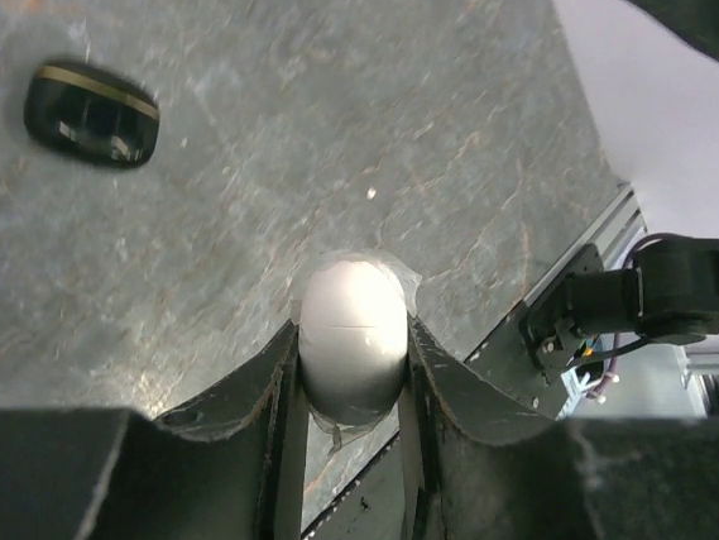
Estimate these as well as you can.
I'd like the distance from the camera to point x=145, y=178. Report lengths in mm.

245 mm

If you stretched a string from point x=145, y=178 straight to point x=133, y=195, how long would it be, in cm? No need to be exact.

1 cm

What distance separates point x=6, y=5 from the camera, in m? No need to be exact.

0.21 m

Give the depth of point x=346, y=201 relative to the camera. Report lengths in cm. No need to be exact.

33 cm

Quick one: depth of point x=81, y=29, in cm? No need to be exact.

23 cm

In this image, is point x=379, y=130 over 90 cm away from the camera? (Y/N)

N

